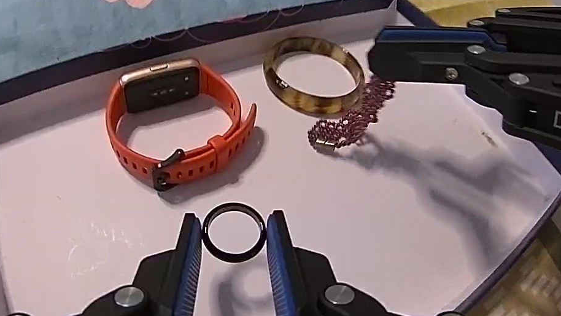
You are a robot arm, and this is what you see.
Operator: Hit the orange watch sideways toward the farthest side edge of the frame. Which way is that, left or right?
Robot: Right
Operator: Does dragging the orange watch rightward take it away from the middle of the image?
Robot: No
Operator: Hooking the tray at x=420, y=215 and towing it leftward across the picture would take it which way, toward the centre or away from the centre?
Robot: Toward the centre
